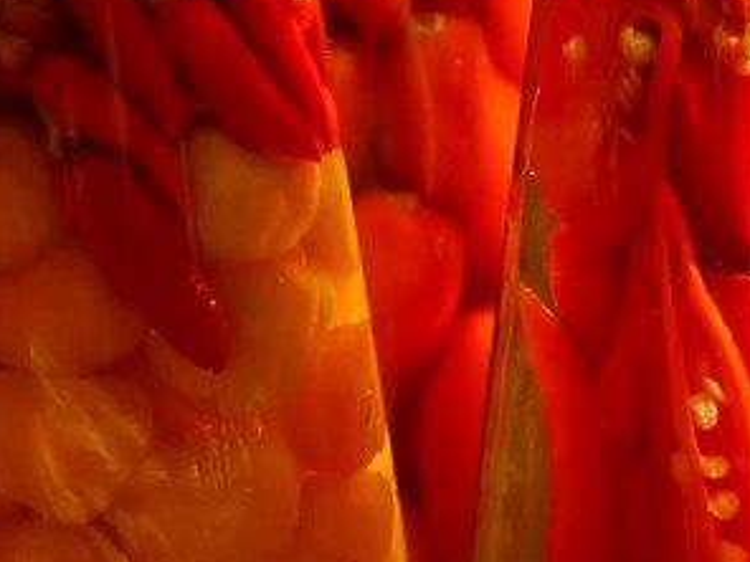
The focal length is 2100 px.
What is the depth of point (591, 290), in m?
0.381
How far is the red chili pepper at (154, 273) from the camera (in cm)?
35.1
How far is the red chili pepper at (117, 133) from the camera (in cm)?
35.0
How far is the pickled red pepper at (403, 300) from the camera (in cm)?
42.6
